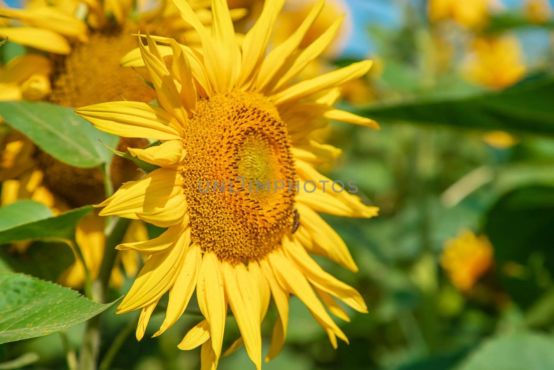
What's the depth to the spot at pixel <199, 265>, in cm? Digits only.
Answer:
44
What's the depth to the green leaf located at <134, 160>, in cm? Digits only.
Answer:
42
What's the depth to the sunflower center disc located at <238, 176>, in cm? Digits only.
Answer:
46
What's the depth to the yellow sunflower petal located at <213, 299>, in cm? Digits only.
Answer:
43
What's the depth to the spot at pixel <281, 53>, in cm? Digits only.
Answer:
47
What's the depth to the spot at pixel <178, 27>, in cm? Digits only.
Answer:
51
